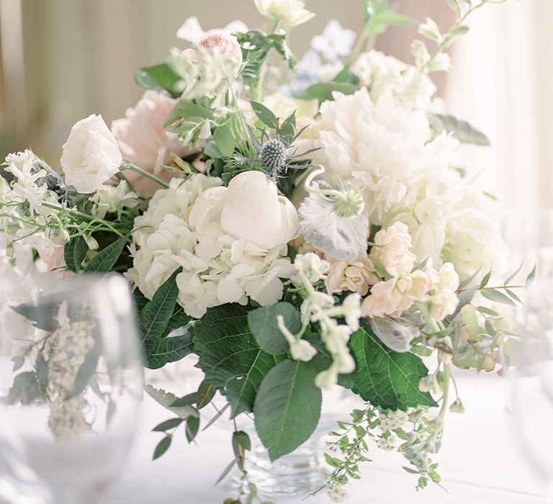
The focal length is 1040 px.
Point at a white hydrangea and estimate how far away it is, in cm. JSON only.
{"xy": [214, 243], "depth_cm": 88.6}
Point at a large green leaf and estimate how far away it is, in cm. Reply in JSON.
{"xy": [230, 355], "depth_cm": 87.8}
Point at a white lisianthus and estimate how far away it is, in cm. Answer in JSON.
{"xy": [90, 155], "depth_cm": 90.1}
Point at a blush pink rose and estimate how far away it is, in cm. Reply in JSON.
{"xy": [147, 139], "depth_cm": 106.7}
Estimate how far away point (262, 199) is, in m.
0.862
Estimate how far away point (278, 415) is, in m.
0.846
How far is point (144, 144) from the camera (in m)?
1.067
